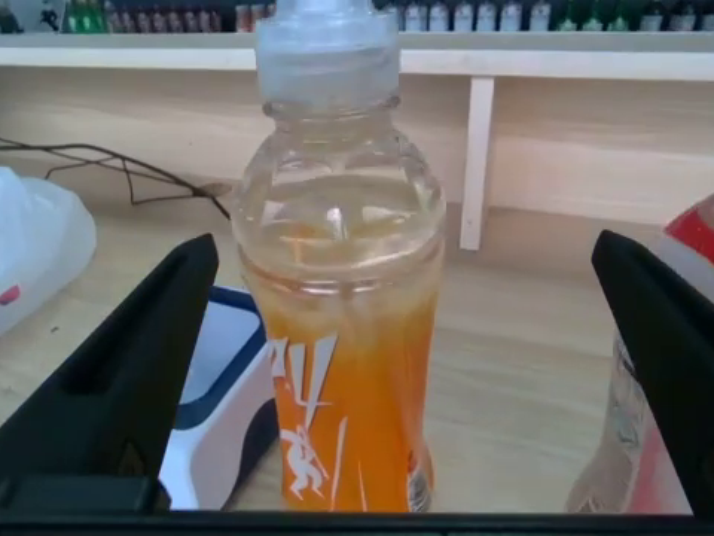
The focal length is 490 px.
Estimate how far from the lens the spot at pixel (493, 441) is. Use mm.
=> 287
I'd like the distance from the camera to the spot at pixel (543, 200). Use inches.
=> 20.3
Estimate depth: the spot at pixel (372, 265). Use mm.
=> 144
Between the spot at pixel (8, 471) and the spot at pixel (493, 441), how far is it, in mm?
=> 268
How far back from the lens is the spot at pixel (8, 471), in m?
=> 0.064
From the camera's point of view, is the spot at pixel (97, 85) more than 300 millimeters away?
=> Yes.
